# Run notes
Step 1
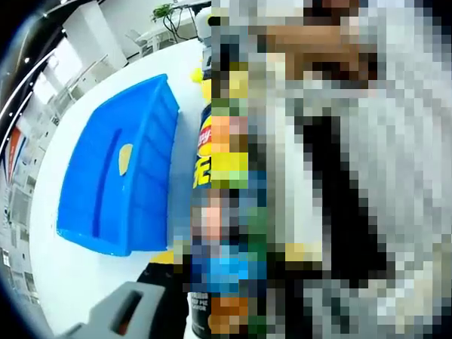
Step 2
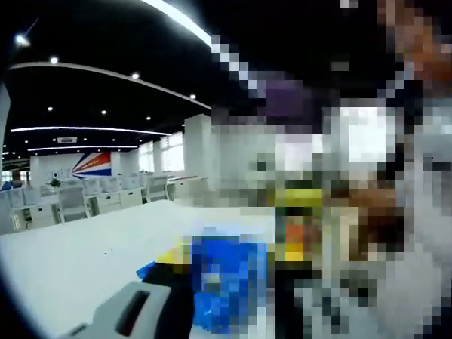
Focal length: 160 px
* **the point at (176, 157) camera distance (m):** 5.206
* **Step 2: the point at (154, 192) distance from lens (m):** 2.566
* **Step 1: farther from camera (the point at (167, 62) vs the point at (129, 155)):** point at (167, 62)
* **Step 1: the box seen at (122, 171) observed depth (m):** 0.198
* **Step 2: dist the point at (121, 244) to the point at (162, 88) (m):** 3.178
